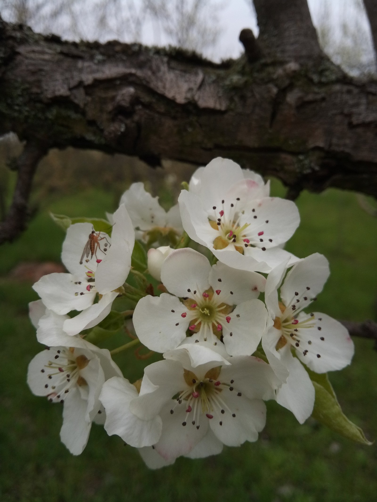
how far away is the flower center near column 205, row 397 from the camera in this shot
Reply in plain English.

The estimated depth of the flower center near column 205, row 397 from the camera is 12.2cm.

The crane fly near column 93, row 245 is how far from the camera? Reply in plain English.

The z-distance from the camera to the crane fly near column 93, row 245 is 13.2cm.

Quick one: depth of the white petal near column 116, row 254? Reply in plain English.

The camera is separated from the white petal near column 116, row 254 by 11.4cm.

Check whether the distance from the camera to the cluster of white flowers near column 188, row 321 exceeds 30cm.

no

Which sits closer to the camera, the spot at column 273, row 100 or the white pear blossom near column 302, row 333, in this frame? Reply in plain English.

Weighing the spot at column 273, row 100 against the white pear blossom near column 302, row 333 for camera distance, the nearer is the white pear blossom near column 302, row 333.

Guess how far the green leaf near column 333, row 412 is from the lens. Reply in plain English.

Looking through the camera, the green leaf near column 333, row 412 is about 12.4cm away.

